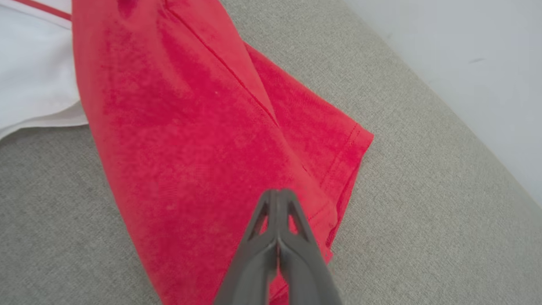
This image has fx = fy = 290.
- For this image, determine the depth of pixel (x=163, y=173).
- I'd say 148 mm.
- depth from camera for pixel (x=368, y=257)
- That's 190 mm.
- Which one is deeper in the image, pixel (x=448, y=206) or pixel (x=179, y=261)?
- Pixel (x=448, y=206), I'd say.
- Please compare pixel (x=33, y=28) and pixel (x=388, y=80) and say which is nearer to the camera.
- Pixel (x=33, y=28) is closer.
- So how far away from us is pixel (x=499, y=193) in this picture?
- Its depth is about 280 mm.
